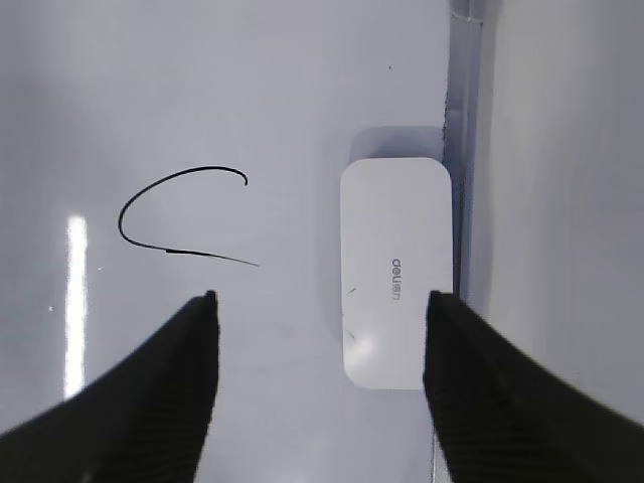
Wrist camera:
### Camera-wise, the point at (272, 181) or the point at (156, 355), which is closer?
the point at (156, 355)

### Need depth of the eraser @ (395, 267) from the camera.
around 0.272 m

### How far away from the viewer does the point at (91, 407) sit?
around 0.074 m

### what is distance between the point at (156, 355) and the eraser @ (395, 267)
around 0.196 m

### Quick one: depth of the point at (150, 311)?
around 0.320 m

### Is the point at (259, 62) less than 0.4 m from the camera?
yes

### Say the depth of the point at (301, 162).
around 0.300 m

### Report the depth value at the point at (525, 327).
around 0.310 m

